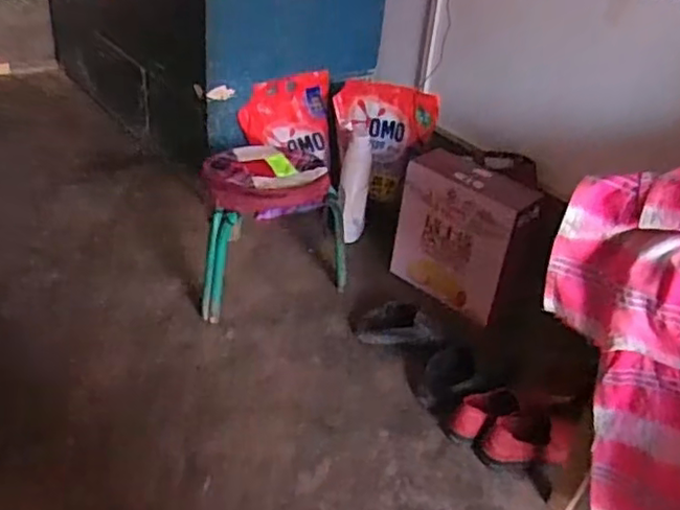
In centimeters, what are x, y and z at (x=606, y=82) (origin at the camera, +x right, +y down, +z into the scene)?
(56.0, -36.4, 143.5)

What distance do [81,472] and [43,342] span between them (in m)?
0.375

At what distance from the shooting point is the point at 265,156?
1.499 metres

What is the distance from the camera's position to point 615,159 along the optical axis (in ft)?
4.838

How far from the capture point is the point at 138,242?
70.66 inches

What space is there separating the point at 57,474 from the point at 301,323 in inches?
22.63

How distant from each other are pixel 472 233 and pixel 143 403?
0.758 meters

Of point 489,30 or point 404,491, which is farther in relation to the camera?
point 489,30

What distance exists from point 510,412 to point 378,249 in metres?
0.645

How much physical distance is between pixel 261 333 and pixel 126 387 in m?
0.296

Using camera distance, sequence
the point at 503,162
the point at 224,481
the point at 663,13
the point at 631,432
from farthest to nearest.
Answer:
the point at 503,162 → the point at 663,13 → the point at 224,481 → the point at 631,432

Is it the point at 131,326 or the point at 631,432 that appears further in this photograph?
the point at 131,326

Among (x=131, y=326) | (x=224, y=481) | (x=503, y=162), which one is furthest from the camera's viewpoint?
(x=503, y=162)

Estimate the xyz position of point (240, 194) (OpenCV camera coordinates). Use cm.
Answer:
(-20.7, -12.5, 141.4)

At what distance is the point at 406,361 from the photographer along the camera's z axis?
4.585 feet

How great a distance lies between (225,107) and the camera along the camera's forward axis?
172.0cm

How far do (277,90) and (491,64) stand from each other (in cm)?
55.6

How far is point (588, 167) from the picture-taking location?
1.521 metres

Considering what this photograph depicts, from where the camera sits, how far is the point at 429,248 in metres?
1.558

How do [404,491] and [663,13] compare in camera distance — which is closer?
[404,491]

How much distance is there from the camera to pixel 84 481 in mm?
1109

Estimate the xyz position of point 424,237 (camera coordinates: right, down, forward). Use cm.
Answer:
(19.3, -4.0, 156.2)

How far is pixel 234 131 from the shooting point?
1741 millimetres
